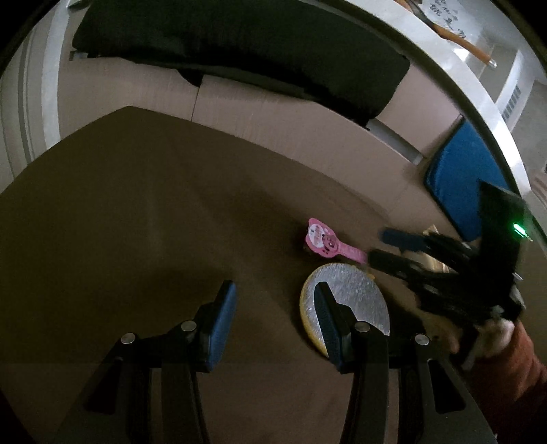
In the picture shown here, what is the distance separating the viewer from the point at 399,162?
331 millimetres

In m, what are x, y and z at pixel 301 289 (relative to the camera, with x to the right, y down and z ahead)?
(0.025, 0.055, 0.186)

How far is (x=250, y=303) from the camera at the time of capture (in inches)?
6.23

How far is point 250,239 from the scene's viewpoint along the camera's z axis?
0.662 feet

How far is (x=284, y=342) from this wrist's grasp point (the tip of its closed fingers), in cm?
5.5

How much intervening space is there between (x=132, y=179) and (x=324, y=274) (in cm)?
22.4

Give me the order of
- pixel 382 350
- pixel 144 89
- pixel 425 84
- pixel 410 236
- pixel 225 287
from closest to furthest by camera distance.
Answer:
1. pixel 382 350
2. pixel 225 287
3. pixel 410 236
4. pixel 425 84
5. pixel 144 89

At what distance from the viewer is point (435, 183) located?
0.331 metres

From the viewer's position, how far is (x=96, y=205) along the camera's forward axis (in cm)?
14.7

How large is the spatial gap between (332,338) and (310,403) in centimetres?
9.2

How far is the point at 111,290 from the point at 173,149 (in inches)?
7.97

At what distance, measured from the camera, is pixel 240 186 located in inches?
9.79

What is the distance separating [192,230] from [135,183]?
0.292 feet

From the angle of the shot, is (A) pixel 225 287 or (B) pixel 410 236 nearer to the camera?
(A) pixel 225 287

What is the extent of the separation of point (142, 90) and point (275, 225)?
37.5cm

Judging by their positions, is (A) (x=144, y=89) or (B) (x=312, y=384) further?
(A) (x=144, y=89)

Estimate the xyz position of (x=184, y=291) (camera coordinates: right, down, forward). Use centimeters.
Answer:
(-6.7, 4.6, 14.2)

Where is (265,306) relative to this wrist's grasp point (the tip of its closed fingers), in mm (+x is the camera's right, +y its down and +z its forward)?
(-7, 27, 31)

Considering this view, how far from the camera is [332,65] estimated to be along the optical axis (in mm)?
223

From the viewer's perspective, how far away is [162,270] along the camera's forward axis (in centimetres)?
14.4

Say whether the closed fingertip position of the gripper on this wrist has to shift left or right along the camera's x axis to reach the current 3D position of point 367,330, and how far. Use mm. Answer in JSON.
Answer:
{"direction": "right", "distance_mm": 39}

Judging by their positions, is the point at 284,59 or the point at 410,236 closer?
the point at 410,236

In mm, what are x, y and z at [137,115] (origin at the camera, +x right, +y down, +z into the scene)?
(-245, -206, 275)

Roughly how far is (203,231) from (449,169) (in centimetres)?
45.1

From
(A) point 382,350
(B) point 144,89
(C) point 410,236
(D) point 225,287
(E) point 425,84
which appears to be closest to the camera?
(A) point 382,350

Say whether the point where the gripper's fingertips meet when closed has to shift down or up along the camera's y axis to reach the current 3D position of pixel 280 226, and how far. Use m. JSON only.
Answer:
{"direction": "up", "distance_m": 0.039}

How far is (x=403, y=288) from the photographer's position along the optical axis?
9.88 inches
